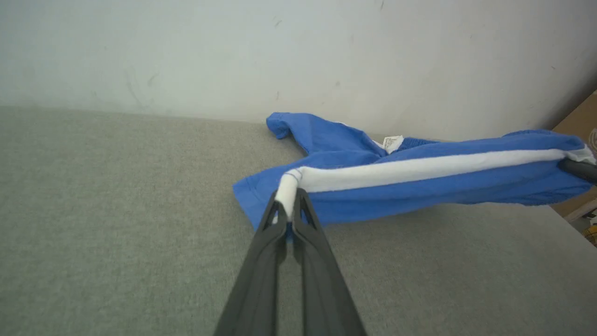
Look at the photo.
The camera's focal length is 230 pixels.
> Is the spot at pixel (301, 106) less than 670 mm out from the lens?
Yep.
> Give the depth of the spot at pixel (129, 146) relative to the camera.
242 mm.
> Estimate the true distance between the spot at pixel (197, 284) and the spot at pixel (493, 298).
268 mm.
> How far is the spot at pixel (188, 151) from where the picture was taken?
257 mm.
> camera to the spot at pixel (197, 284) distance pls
153 mm.
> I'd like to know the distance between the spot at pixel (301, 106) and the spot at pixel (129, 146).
343 mm.
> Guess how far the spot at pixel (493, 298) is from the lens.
212 mm.
